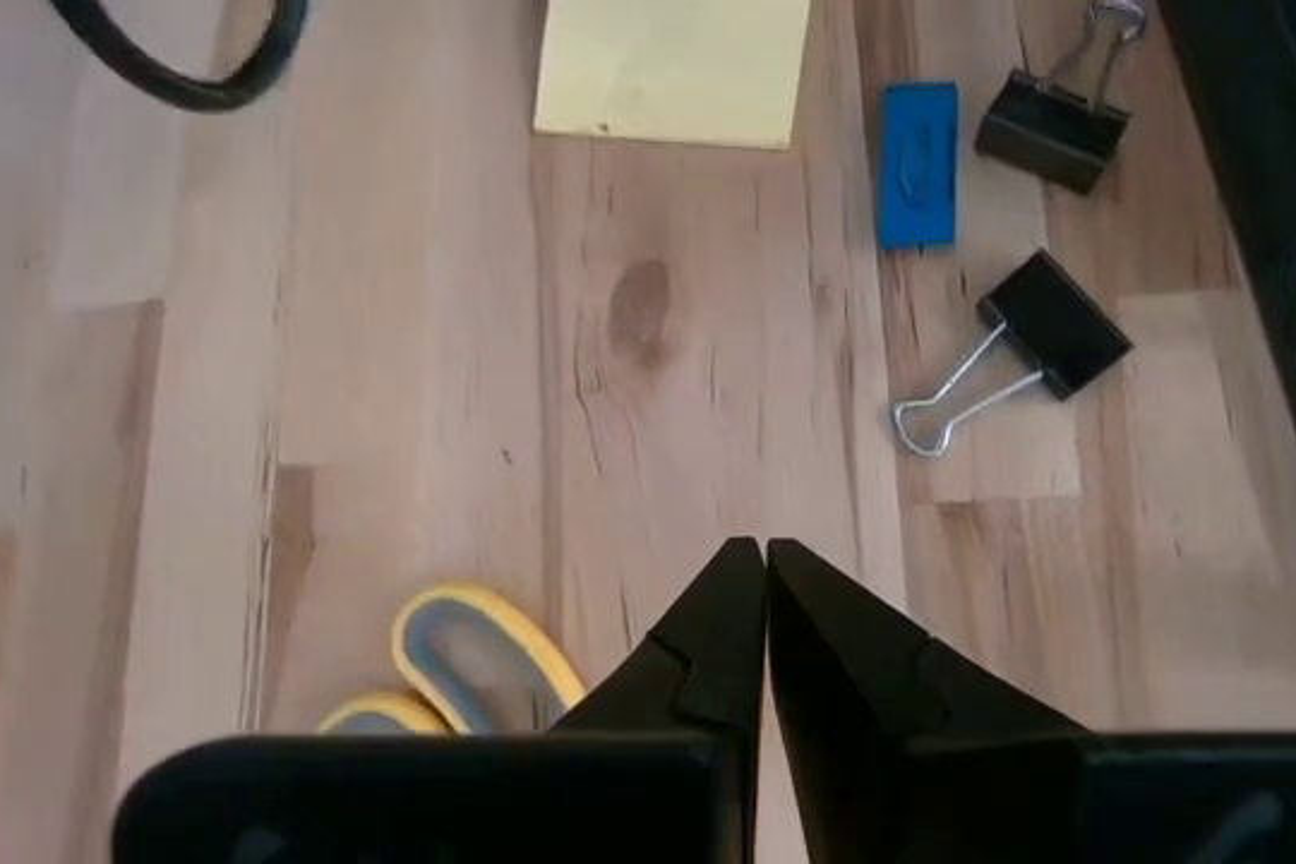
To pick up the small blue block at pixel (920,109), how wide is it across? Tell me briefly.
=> About 0.019 m, judging by the image.
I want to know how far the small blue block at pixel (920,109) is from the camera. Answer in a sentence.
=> I'd estimate 0.208 m.
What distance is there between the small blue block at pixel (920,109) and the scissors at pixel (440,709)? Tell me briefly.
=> 0.202 m or so.
